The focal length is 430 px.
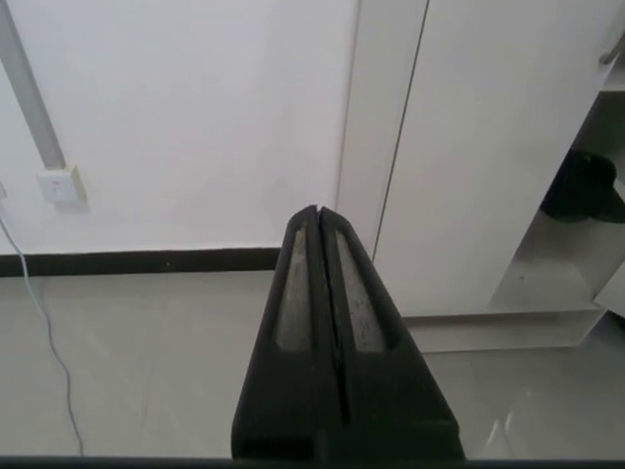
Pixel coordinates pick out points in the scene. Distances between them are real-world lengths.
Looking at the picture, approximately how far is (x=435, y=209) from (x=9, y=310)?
0.971 m

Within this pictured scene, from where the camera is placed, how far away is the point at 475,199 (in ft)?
2.286

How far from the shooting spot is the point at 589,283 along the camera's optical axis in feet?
3.139

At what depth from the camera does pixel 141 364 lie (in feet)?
2.932

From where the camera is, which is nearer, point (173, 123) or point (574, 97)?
point (574, 97)

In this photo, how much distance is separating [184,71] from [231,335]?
0.576 meters

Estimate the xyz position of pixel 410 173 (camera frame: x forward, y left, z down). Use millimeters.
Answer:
(640, -144, -90)

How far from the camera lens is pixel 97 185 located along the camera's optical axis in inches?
35.12

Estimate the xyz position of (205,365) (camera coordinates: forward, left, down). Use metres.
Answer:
(0.910, 0.239, 0.288)

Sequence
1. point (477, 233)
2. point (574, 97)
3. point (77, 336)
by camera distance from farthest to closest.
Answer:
1. point (77, 336)
2. point (477, 233)
3. point (574, 97)

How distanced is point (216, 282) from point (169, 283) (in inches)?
4.64

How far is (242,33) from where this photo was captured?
756 mm

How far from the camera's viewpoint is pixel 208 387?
0.876 meters

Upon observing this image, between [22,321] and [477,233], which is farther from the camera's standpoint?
[22,321]

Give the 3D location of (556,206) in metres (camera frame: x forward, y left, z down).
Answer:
(0.792, -0.440, -0.051)

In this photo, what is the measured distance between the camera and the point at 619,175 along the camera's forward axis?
34.60 inches

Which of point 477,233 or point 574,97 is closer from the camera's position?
point 574,97

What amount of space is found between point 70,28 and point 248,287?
0.664 m

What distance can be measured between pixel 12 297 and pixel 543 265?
1.269 m

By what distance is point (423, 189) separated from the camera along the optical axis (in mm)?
664

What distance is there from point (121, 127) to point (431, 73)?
60.2 centimetres

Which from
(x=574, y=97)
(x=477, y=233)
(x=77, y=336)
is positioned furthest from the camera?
(x=77, y=336)

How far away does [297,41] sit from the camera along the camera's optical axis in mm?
777
